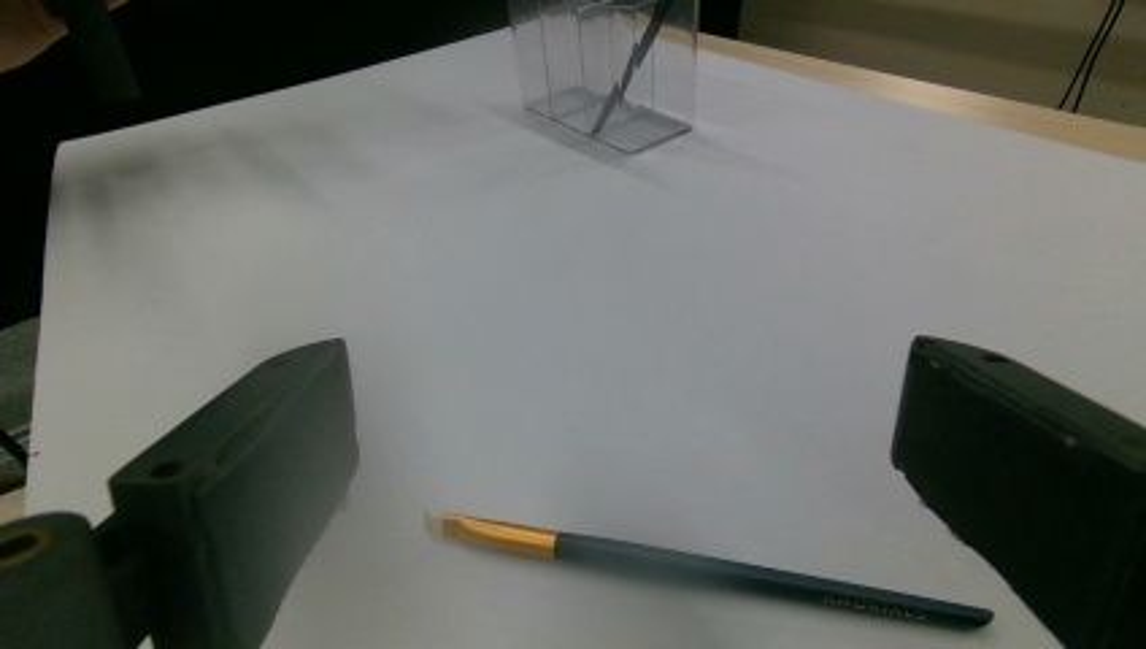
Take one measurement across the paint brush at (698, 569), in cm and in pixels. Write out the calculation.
Real span ≈ 15.0 cm
Opposite edges: (429, 525), (989, 617)
Span in the image = √((989 − 429)² + (617 − 525)²) = 568 px
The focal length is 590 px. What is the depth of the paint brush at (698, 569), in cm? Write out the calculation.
Depth = focal length × real span ÷ span in the image = 590 × 15.0 ÷ 568 = 15.6 cm
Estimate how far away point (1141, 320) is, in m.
0.217
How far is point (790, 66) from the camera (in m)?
0.483
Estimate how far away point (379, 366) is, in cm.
24.0
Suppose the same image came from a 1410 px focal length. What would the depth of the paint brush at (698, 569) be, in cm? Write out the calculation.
Depth = focal length × real span ÷ span in the image = 1410 × 15.0 ÷ 568 = 37.2 cm
